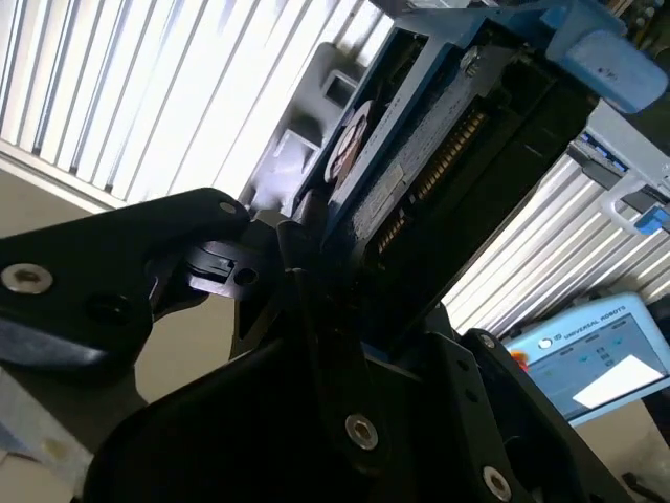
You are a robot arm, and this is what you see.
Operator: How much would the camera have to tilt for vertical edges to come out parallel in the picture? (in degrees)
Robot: 58°
